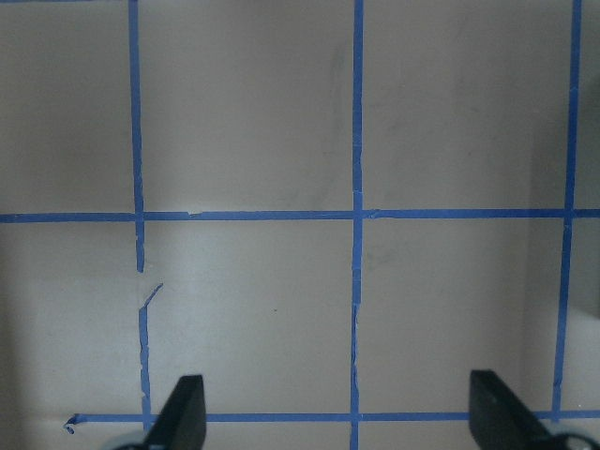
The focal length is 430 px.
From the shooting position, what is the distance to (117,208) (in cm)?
48.8

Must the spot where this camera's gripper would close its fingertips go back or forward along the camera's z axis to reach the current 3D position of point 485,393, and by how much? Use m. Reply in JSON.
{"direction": "back", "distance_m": 0.027}

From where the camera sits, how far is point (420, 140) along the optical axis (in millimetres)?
482

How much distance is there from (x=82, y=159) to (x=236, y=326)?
0.255 meters

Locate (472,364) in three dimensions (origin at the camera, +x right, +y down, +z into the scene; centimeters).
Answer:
(19.5, 16.7, 50.9)

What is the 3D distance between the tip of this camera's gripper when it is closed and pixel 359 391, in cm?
38.3

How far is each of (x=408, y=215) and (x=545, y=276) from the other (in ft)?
0.572

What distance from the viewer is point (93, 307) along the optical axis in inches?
19.69

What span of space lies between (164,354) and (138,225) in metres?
0.154

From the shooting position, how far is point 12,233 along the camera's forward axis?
1.610ft

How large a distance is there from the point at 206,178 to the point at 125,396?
0.276 metres

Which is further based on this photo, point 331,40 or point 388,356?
point 388,356

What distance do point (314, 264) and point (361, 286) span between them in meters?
0.060

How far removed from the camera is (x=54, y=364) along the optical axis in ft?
1.664

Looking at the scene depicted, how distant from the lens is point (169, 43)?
0.470 meters

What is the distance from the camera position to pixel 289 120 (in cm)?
47.9

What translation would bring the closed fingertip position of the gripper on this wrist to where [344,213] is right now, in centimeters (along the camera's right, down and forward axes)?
(3.3, -7.0, 33.0)

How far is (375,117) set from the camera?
18.86 inches

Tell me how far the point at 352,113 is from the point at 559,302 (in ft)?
1.059

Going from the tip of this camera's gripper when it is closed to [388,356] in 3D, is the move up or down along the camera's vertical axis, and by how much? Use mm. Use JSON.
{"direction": "down", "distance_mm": 98}

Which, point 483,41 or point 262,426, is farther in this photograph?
point 262,426

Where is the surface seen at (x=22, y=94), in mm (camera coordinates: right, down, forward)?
(-312, -141, 475)

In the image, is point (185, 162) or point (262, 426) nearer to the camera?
point (185, 162)

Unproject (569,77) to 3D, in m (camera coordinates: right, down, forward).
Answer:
(0.291, -0.159, 0.475)

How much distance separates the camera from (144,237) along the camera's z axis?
492 millimetres
